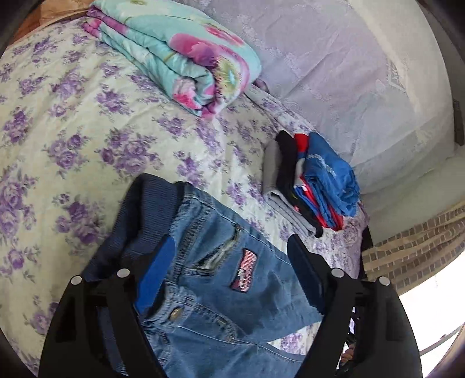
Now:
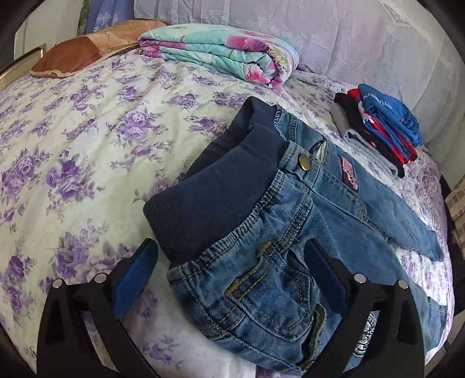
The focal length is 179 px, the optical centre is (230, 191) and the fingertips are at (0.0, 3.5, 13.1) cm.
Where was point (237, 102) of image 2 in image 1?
[129, 159]
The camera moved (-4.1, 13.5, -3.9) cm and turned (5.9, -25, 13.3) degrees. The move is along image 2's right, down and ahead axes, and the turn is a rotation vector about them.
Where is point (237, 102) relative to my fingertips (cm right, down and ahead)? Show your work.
In image 1: (129, 159)
Lens distortion: too large to triangulate
Depth ≈ 24.9 cm
Right of the camera ≈ 1.0 cm
Down from the camera ≈ -13.5 cm
Offset = (right, down, depth) − fingertips = (1.0, -13.5, 24.9) − (0.0, 3.5, 13.1) = (1.0, -17.0, 11.8) cm
Between the fingers? no
